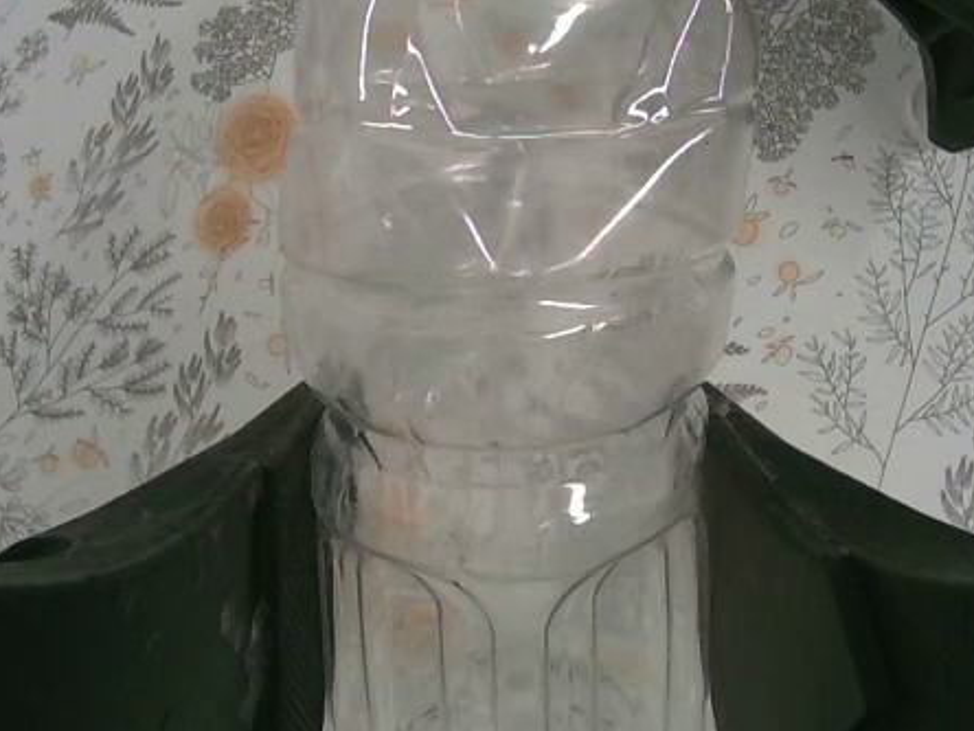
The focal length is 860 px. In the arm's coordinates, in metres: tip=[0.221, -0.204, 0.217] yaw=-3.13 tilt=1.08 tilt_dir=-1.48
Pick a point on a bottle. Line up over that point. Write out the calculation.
Bottle: at (518, 163)
Going straight down, the gripper lands at: (514, 388)
Error right in the image ~ 0.012 m
Error up in the image ~ 0.017 m
Image right, in the arm's axes = (cos(yaw), sin(yaw)) = (cos(-3.13), sin(-3.13)) = (-1.000, -0.012)
Image up, in the arm's axes = (-sin(yaw), cos(yaw)) = (0.012, -1.000)
Move = error right * image right + error up * image up = 0.012 * (-1.000, -0.012) + 0.017 * (0.012, -1.000) = (-0.012, -0.017) m
Target = tip + move = (0.221, -0.204) + (-0.012, -0.017) = (0.209, -0.221) m
Length of the move = sqrt((-0.012)**2 + (-0.017)**2) = 0.021 m
Lined up to begin with (within 0.02 m)? 0.021 >= 0.02, so no
